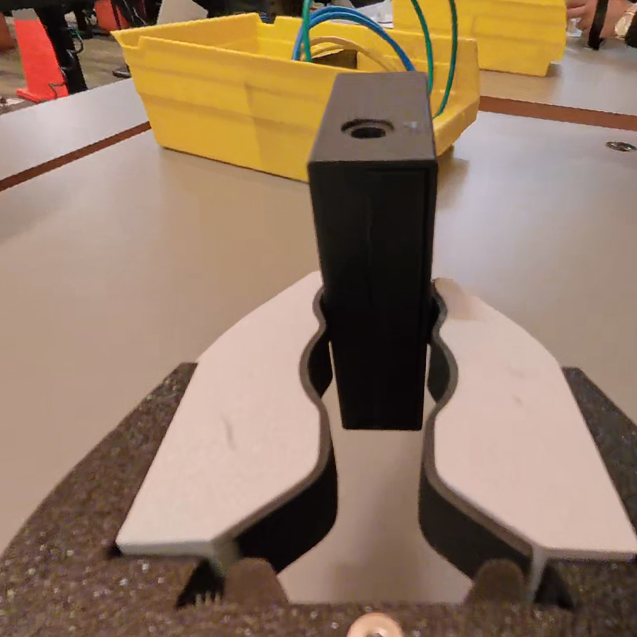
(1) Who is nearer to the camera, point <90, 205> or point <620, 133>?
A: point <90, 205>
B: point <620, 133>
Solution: A: point <90, 205>
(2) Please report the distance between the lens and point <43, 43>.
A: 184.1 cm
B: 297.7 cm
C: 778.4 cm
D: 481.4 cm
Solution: B: 297.7 cm
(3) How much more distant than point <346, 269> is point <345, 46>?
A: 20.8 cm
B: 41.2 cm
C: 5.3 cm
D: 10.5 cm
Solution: B: 41.2 cm
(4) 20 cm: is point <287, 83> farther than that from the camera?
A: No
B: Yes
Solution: B: Yes
